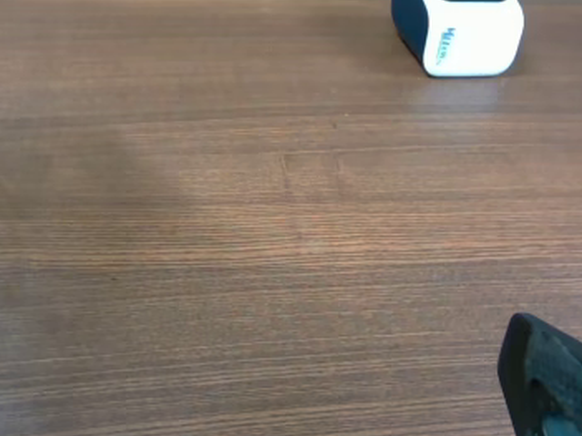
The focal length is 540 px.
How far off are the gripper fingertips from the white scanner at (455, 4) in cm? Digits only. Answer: 44.9
